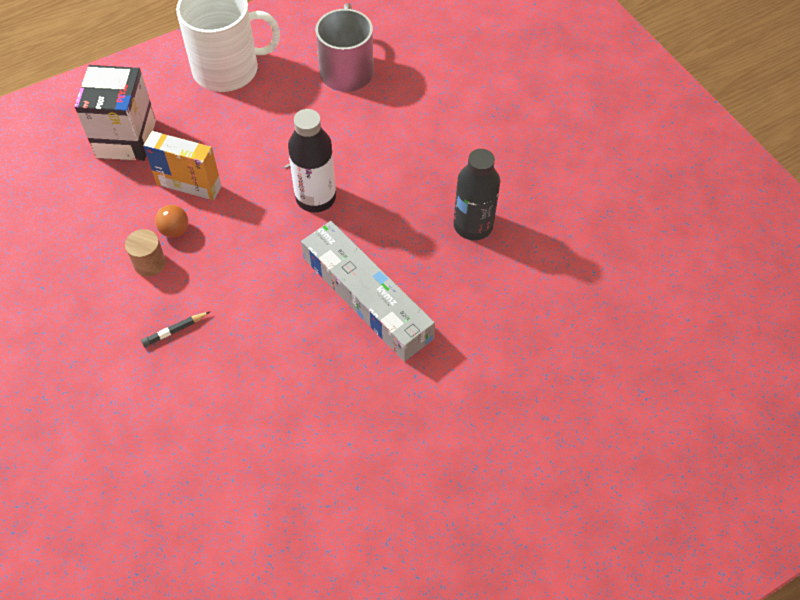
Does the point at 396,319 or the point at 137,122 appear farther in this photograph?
the point at 137,122

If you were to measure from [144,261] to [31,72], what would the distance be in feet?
4.538

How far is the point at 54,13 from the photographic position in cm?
237.0

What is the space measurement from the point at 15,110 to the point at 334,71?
0.431m

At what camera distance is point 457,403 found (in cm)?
105.9

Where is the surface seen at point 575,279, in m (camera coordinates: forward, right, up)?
(1.144, 0.211, 0.025)

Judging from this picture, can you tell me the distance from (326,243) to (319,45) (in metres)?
0.298

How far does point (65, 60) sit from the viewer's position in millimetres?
2288

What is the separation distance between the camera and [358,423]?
1045 millimetres

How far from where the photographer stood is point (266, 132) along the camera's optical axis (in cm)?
125.9

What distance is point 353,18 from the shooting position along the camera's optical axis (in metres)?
1.276

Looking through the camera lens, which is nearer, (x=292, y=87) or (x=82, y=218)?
(x=82, y=218)

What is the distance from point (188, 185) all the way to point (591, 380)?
54.7cm

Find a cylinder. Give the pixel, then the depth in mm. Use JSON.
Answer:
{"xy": [145, 252], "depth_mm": 1107}

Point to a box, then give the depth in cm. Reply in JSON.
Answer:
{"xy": [183, 165], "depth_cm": 115.5}

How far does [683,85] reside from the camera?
51.45 inches

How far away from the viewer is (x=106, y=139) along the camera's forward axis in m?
1.200

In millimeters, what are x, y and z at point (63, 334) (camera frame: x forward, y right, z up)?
(1100, -389, -40)

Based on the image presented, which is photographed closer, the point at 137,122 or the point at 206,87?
the point at 137,122
